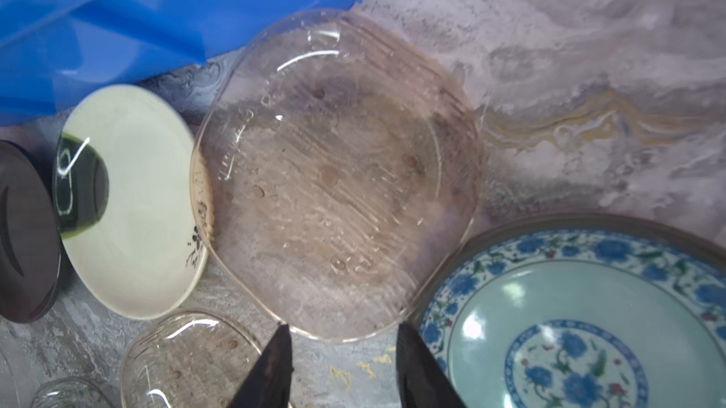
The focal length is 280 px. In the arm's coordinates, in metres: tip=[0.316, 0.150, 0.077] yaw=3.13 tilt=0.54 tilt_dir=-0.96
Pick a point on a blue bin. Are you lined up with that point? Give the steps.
Blue bin: at (93, 12)
Spot straight below the gripper: (381, 274)
Gap right in the image ≈ -0.097 m
Gap up in the image ≈ 0.110 m
Image right, in the arm's axes = (cos(yaw), sin(yaw)) = (cos(3.13), sin(3.13)) = (-1.000, 0.012)
Image up, in the arm's axes = (-sin(yaw), cos(yaw)) = (-0.012, -1.000)
Move = gap right × image right + gap up × image up = -0.097 × (-1.000, 0.012) + 0.110 × (-0.012, -1.000) = (0.096, -0.111) m
Target = tip + move = (0.316, 0.150) + (0.096, -0.111) = (0.412, 0.039) m
Distance to move = √(0.096² + (-0.111)²) = 0.147 m
Lined up (within 0.02 m)? 0.147 ≥ 0.02, so no
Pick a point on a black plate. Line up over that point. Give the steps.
Black plate: at (18, 263)
Spot straight below the gripper: (381, 274)
Gap right in the image ≈ -0.336 m
Gap up in the image ≈ -0.028 m (measured parallel to the ground, though from here the point appears above the landing spot)
Image right, in the arm's axes = (cos(yaw), sin(yaw)) = (cos(3.13), sin(3.13)) = (-1.000, 0.012)
Image up, in the arm's axes = (-sin(yaw), cos(yaw)) = (-0.012, -1.000)
Move = gap right × image right + gap up × image up = -0.336 × (-1.000, 0.012) + (-0.028) × (-0.012, -1.000) = (0.336, 0.024) m
Target = tip + move = (0.316, 0.150) + (0.336, 0.024) = (0.652, 0.174) m
Distance to move = √(0.336² + 0.024²) = 0.337 m
Lined up before the move (within 0.02 m)? 0.337 ≥ 0.02, so no
